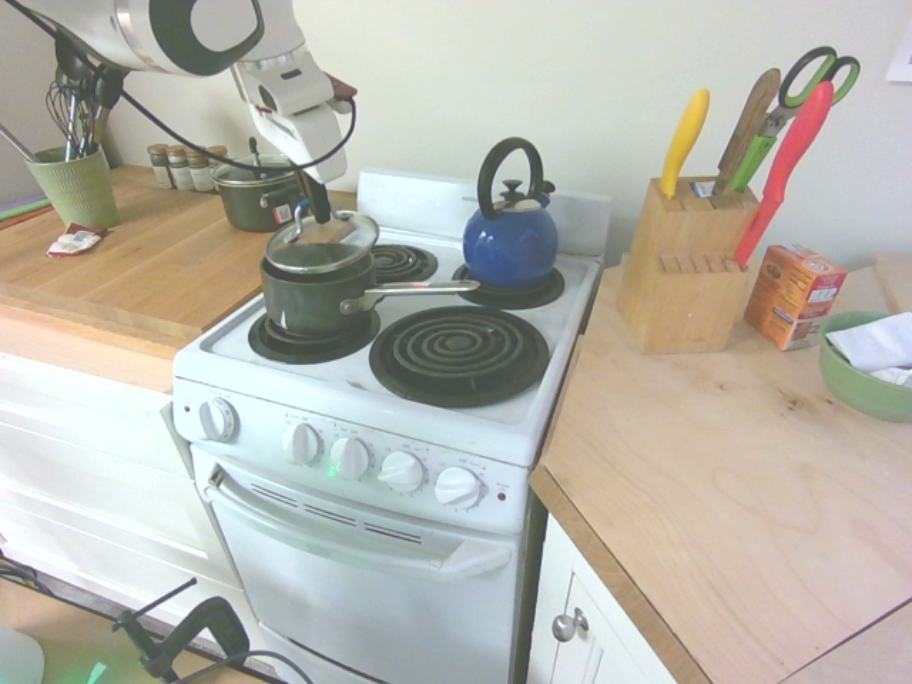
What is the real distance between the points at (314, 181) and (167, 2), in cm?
25.1
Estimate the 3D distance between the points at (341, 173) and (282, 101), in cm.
9.2
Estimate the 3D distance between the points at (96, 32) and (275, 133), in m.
0.196
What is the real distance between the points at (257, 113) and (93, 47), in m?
0.190
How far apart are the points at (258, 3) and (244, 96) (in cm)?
11.0
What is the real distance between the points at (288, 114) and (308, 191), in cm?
14.2
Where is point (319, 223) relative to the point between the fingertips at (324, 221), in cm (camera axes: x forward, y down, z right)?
-1.2, 0.4, -0.3
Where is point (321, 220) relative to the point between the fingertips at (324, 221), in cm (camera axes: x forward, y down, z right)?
-1.4, 0.1, -0.1
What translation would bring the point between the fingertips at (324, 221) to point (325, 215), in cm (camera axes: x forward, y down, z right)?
-1.4, -0.4, 0.5
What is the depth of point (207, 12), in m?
0.472
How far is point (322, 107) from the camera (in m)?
0.576
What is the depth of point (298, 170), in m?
0.683
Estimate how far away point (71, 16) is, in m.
0.499
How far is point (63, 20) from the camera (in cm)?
50.0
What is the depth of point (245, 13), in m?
0.498
